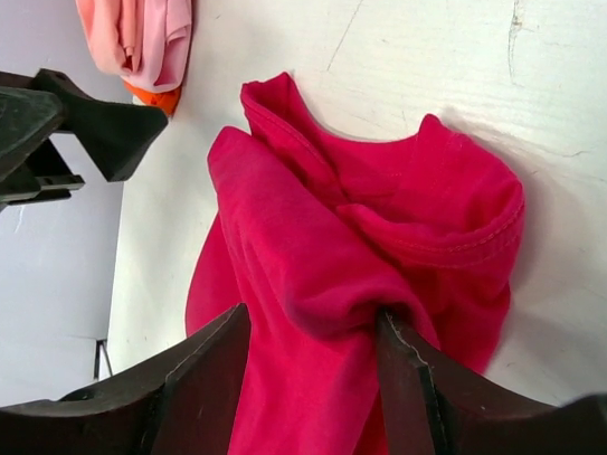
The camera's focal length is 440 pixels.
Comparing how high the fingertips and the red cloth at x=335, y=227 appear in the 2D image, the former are lower.
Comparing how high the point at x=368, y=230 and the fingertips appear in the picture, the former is higher.
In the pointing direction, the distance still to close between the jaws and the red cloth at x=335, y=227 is 4.1 centimetres.
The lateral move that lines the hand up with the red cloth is 0.8 centimetres to the right.
